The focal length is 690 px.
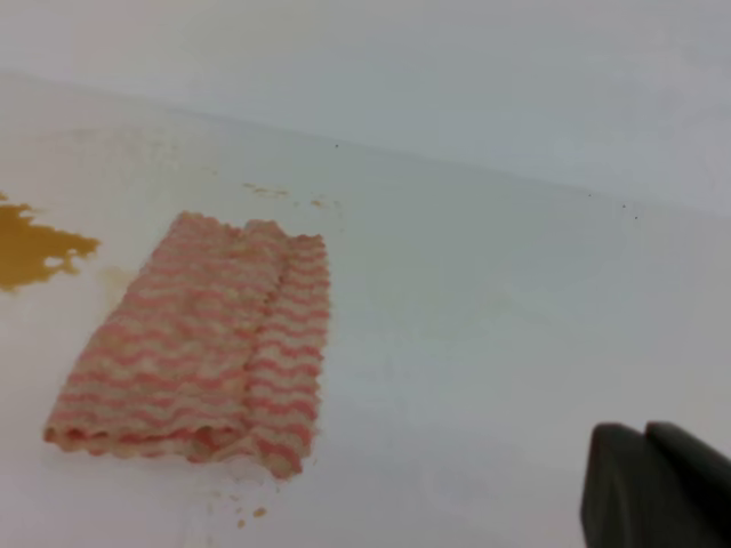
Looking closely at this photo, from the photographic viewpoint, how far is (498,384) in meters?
0.382

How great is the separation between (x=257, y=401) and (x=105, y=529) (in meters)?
0.090

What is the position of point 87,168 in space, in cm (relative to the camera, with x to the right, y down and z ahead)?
(-19.3, -9.2, 50.8)

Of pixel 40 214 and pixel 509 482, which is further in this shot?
pixel 40 214

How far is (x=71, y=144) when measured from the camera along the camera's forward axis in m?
0.535

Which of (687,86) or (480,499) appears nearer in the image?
(480,499)

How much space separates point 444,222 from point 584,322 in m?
0.129

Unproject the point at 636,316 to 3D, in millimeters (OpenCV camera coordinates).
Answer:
(186, 15, 459)

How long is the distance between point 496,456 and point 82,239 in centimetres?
28.1

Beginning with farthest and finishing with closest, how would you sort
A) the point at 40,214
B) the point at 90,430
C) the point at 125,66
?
the point at 125,66, the point at 40,214, the point at 90,430

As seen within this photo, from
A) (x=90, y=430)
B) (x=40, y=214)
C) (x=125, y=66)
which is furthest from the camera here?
(x=125, y=66)

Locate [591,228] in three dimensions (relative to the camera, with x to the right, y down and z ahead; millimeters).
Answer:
(185, -51, 543)

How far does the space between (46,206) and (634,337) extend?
38.9 cm

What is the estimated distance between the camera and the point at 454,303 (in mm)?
435

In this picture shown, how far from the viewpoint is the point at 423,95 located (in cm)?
57.9

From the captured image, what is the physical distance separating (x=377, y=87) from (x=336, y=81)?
0.115 ft

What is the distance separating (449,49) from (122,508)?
1.394 feet

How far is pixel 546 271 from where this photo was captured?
0.484 meters

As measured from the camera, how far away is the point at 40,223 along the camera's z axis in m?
0.444

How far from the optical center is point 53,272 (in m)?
0.407

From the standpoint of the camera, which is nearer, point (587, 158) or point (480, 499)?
point (480, 499)

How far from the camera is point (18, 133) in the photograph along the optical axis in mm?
536

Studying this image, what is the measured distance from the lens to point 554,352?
16.28 inches
